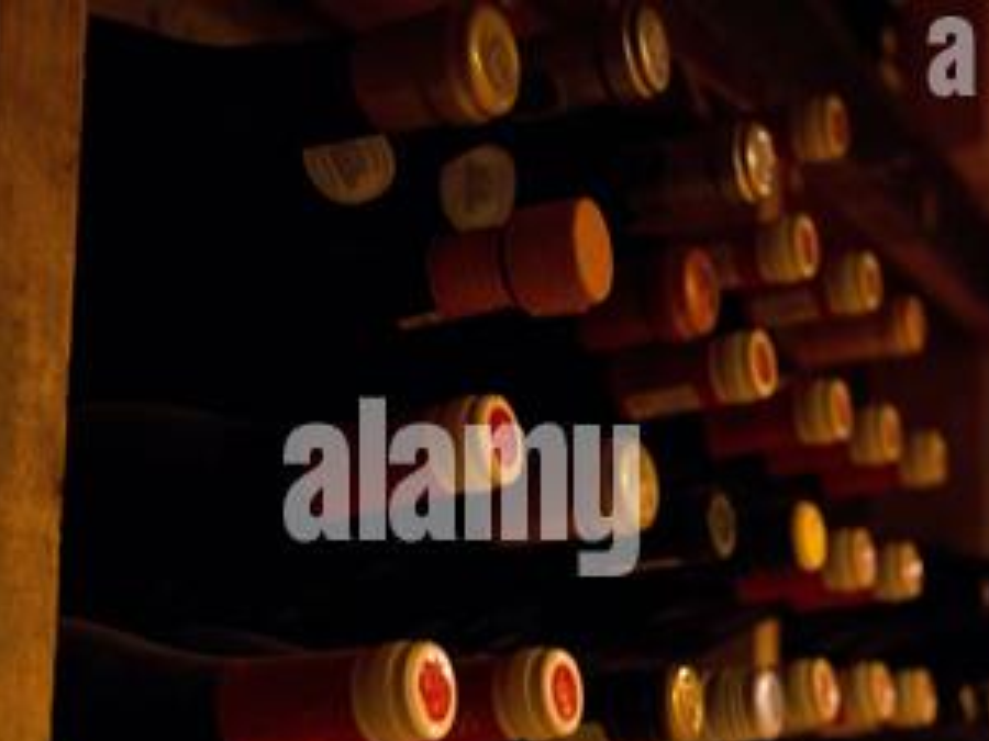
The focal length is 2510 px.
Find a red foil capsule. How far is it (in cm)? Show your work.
Pixel: (334, 703)
Edges: (219, 716), (456, 689)
Apparent size = sqrt((456 - 219)^2 + (716 - 689)^2) = 239 px
True size ≈ 6.0 cm
Distance from the camera = focal length * true size / apparent size = 2510 * 6.0 / 239 = 63.0 cm
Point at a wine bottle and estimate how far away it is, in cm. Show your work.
Pixel: (242, 703)
Edges: (57, 703), (456, 703)
Apparent size = 456 - 57 = 399 px
True size ≈ 10.3 cm
Distance from the camera = focal length * true size / apparent size = 2510 * 10.3 / 399 = 64.8 cm
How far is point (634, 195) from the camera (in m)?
0.84
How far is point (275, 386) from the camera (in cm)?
78.1
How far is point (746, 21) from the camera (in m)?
0.93
